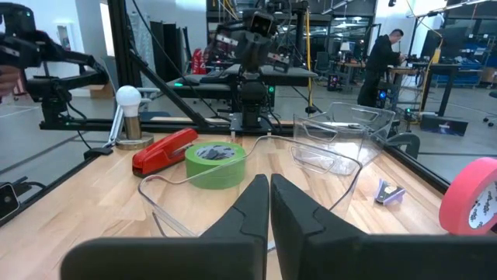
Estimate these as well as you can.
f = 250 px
Operator: Identify whether the purple staple remover is left or right of the gripper in the image.
Robot: Right
Operator: Let me know the depth of the purple staple remover. A rough figure will do.
Robot: 44cm
Operator: Say whether the arm needs to shift left or right to align with the green tape roll.
Robot: Left
Operator: I need the approach-axis distance from the fingertips to the green tape roll. A rough figure will do.
Robot: 37cm
